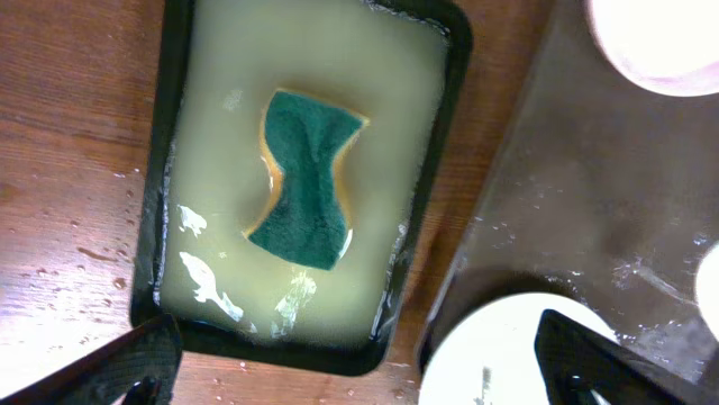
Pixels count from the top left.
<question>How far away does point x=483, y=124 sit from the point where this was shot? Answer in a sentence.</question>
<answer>It's 11.4 in away.</answer>
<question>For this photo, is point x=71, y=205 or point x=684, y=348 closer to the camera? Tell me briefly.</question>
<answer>Point x=71, y=205, it seems.</answer>
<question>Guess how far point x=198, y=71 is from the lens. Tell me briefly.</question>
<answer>Looks like 10.3 in.</answer>
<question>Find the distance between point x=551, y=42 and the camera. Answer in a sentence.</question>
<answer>I'd say 11.1 in.</answer>
